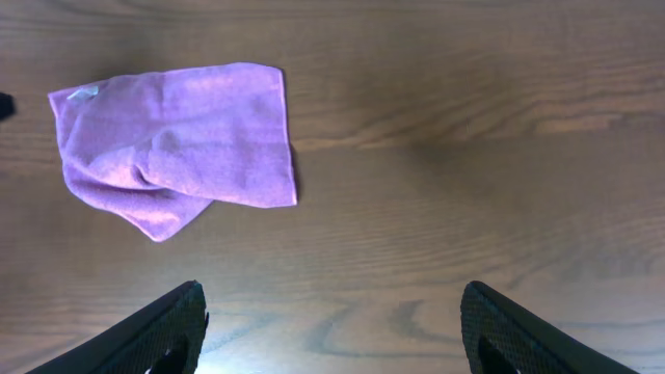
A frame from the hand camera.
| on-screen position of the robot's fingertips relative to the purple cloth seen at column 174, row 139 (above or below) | Below. |
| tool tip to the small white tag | 45 cm. |
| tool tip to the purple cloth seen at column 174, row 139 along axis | 28 cm. |
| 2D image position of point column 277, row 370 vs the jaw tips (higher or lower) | Lower. |
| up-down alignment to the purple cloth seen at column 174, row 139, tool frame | Down: 4 cm. |
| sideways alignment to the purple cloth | Left: 17 cm. |
